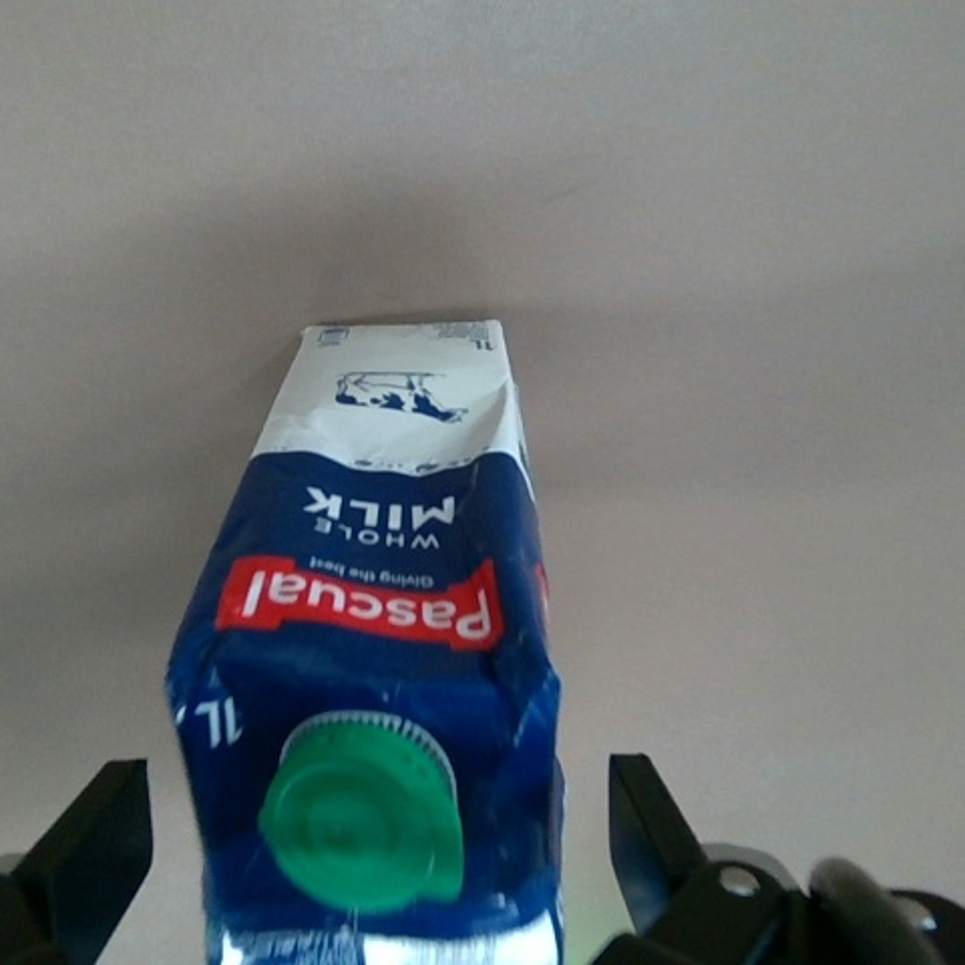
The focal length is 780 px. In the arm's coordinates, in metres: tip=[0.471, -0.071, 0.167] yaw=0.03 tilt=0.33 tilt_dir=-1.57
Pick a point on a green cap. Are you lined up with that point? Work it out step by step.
Green cap: at (360, 825)
Where the gripper would land: (379, 768)
Gap right in the image ≈ 0.000 m
Gap up in the image ≈ 0.018 m (as if seen from straight overhead; perspective puts the point's pixel below the landing spot)
Image right, in the arm's axes = (cos(yaw), sin(yaw)) = (cos(0.03), sin(0.03)) = (1.000, 0.030)
Image up, in the arm's axes = (-sin(yaw), cos(yaw)) = (-0.030, 1.000)
Move = gap right × image right + gap up × image up = 0.000 × (1.000, 0.030) + 0.018 × (-0.030, 1.000) = (-0.001, 0.018) m
Target = tip + move = (0.471, -0.071) + (-0.001, 0.018) = (0.470, -0.053) m
Distance to move = √((-0.001)² + 0.018²) = 0.018 m
Lined up (within 0.02 m)? 0.018 < 0.02, so yes
